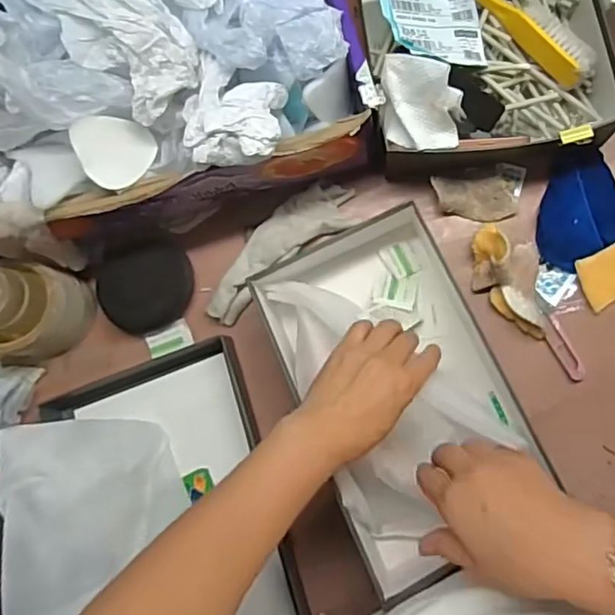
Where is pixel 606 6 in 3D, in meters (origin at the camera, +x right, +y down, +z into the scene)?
(0.315, -0.316, 0.533)

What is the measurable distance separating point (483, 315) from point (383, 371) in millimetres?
192

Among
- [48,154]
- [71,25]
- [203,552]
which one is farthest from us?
[48,154]

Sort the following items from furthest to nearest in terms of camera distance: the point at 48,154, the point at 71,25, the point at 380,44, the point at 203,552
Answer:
1. the point at 380,44
2. the point at 48,154
3. the point at 71,25
4. the point at 203,552

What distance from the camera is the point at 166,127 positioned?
0.57 metres

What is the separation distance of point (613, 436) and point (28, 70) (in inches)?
24.83

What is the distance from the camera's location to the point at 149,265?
2.145ft

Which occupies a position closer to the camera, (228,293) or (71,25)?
(71,25)

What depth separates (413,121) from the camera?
543mm

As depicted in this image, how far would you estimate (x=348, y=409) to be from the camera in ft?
1.54

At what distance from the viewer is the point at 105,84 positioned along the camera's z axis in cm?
51.9

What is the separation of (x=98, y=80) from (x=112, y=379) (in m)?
0.30

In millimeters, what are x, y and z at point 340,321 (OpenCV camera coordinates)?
(34, 9, 569)

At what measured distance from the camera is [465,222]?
628 mm

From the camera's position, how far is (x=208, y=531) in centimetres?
40.1

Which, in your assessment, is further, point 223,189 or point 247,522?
point 223,189

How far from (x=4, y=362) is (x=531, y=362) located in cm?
53.7

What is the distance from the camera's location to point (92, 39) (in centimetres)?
51.1

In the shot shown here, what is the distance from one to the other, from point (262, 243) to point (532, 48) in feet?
1.19

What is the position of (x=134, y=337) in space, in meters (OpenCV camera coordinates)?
(-0.171, 0.022, 0.664)

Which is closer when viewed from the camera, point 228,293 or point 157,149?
point 157,149

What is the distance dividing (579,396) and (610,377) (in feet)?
0.12

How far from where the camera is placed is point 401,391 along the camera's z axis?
479 mm
